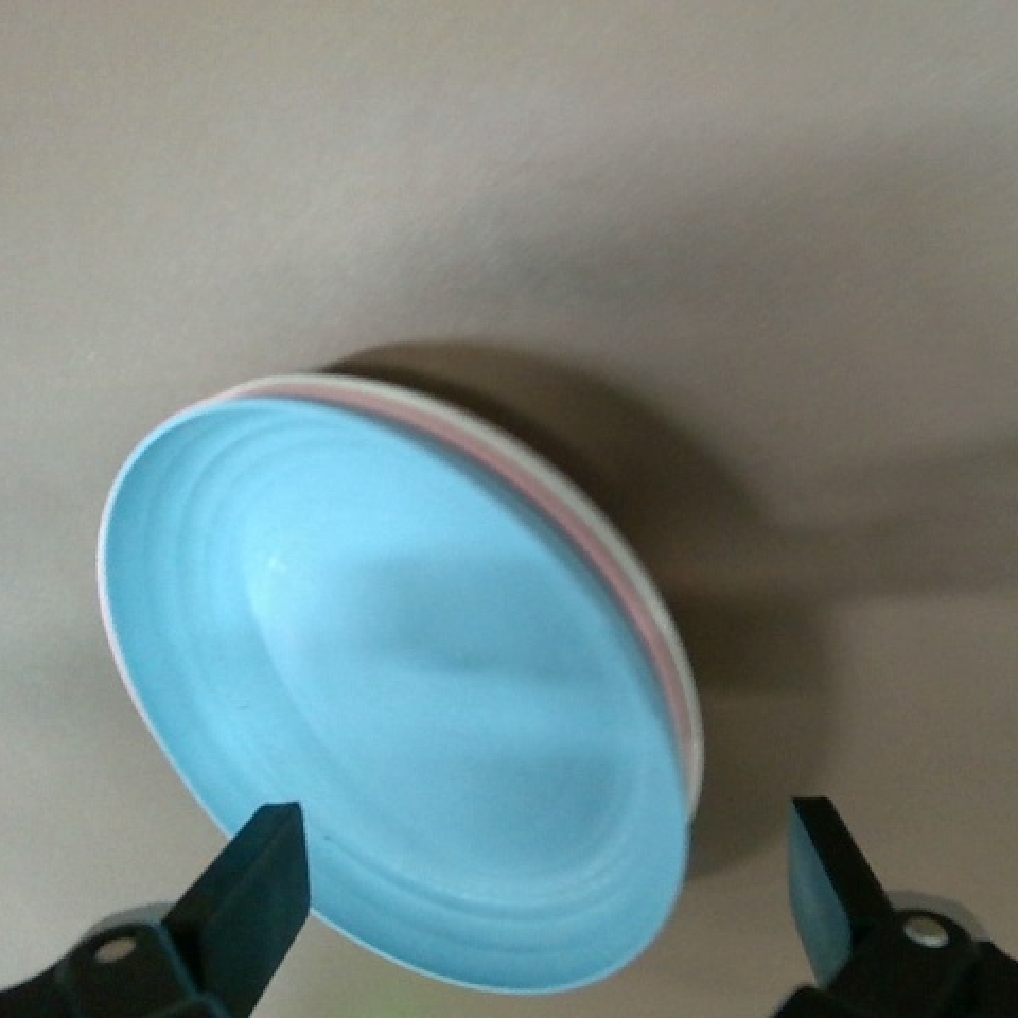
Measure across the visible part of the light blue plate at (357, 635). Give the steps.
Real size ≈ 19.5 cm
Edges: (137, 452), (662, 920)
Size in the image = sqrt((662 - 137)^2 + (920 - 452)^2) = 703 px
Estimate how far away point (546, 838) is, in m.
0.258
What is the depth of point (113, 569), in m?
0.256
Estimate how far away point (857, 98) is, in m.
0.161
